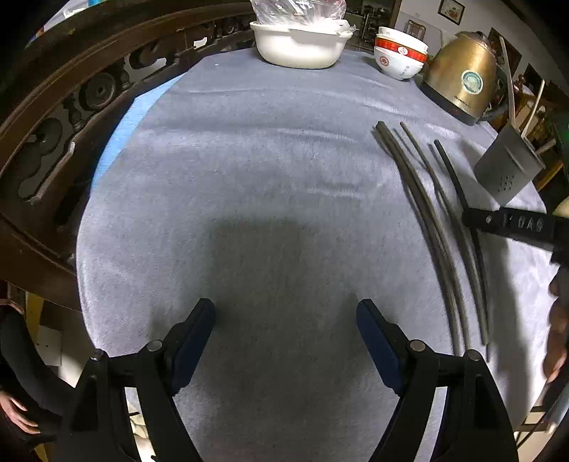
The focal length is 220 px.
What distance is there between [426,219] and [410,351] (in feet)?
0.425

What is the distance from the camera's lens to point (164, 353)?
0.067 m

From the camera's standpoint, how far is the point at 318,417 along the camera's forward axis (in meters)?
0.093

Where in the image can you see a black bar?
(512, 224)

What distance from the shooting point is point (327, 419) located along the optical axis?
0.093 m

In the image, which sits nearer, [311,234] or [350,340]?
[350,340]

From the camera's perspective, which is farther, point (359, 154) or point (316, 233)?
point (359, 154)

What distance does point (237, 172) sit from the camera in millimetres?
160

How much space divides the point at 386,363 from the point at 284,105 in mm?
251

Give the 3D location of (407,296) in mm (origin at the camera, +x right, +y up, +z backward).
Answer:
(83, -35, -128)

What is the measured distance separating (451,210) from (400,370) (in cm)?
17.5

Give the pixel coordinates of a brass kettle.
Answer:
(462, 76)

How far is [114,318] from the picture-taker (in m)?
0.106

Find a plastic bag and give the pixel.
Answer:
(302, 10)

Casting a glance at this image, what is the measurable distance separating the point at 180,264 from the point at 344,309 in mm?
105

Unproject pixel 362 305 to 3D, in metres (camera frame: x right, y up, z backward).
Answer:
(0.041, -0.032, -0.105)

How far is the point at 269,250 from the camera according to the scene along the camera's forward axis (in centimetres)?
13.5

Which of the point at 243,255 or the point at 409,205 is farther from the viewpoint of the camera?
the point at 409,205

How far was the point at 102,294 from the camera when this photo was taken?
111 mm

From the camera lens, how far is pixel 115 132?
0.185 metres
